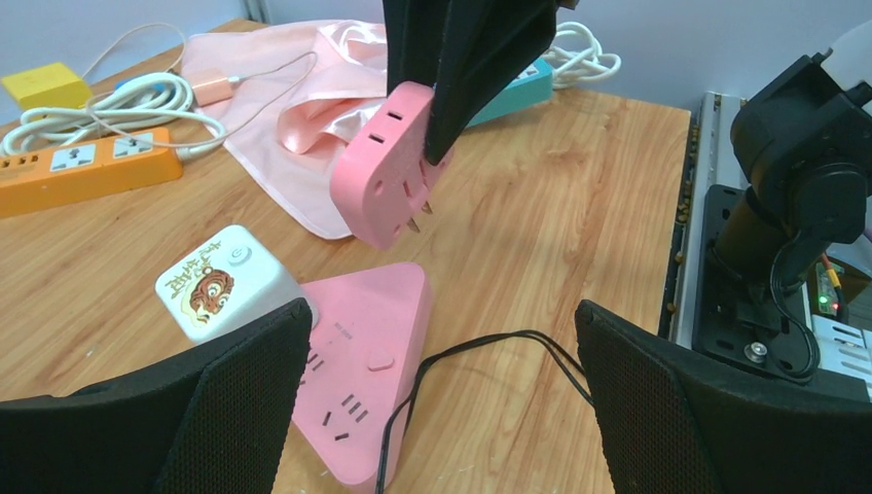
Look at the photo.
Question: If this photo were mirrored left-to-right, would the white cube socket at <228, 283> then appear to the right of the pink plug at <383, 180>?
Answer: yes

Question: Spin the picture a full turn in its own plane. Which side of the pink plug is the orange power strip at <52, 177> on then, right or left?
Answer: left

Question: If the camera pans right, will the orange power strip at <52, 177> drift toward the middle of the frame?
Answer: no

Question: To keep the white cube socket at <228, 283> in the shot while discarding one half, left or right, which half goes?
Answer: right

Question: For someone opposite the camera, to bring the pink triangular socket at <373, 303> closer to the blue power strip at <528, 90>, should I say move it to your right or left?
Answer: left

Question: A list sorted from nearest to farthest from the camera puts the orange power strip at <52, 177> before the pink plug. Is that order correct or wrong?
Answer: wrong

